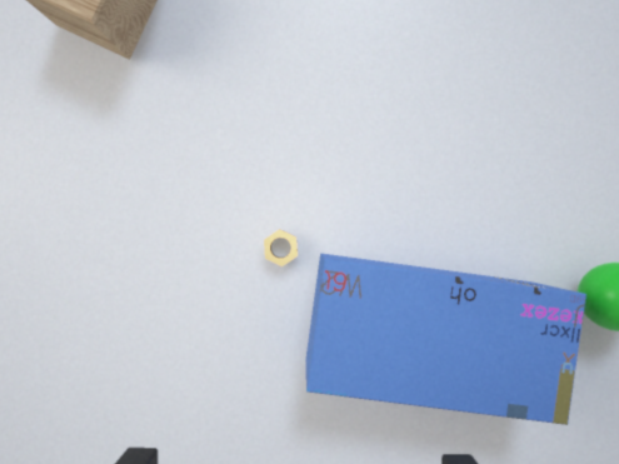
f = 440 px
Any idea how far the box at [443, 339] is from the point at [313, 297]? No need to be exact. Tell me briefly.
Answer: Best guess: 8 cm.
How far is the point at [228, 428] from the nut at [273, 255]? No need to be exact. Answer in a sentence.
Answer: My estimate is 11 cm.
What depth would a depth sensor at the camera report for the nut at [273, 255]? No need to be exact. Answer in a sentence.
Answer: It's 26 cm away.
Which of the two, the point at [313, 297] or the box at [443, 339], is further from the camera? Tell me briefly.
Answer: Farther: the point at [313, 297]
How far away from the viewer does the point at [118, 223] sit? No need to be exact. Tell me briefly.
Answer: About 26 cm from the camera.
